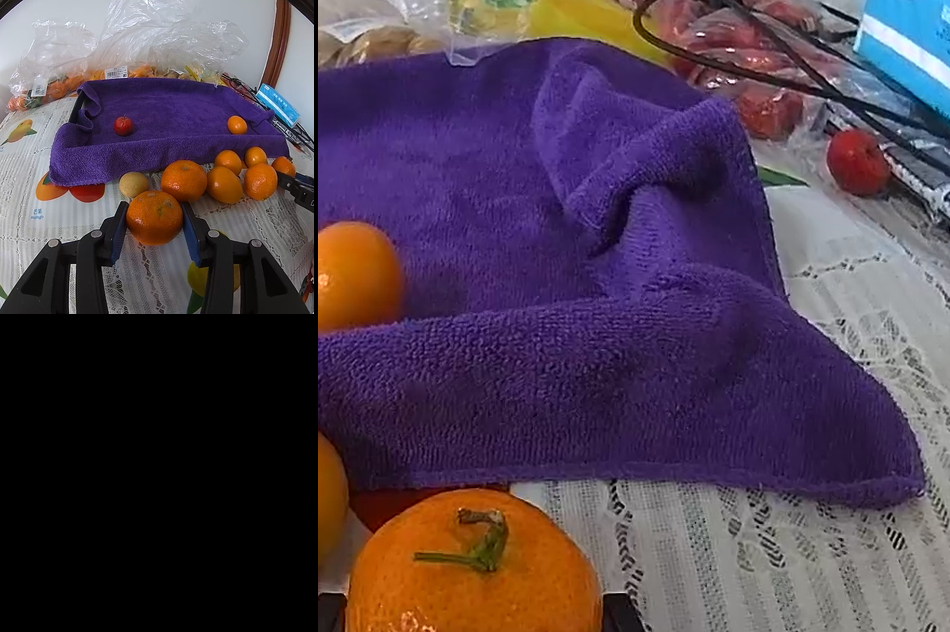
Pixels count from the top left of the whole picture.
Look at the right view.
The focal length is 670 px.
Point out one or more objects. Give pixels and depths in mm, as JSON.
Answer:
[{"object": "stemmed mandarin", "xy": [474, 621], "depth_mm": 86}]

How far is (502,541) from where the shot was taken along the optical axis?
0.097 metres

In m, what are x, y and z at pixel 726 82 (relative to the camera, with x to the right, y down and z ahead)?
(0.045, -0.106, 0.288)

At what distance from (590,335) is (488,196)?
0.392 ft

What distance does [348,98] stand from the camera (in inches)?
10.74

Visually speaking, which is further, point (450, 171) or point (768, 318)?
point (450, 171)

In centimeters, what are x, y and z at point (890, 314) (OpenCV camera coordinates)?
(8.1, -0.3, 19.9)

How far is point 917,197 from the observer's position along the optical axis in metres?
0.256

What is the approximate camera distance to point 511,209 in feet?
0.735

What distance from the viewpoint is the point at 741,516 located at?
0.140m

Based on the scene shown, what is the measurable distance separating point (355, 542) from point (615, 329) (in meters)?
0.072

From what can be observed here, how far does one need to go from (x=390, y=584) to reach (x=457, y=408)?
4.7 cm

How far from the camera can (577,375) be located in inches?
5.18

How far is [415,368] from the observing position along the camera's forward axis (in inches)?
4.94

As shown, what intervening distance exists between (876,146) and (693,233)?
0.140 meters

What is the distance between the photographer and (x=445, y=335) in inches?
4.97

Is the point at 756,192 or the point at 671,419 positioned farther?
the point at 756,192

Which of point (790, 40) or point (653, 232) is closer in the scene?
point (653, 232)
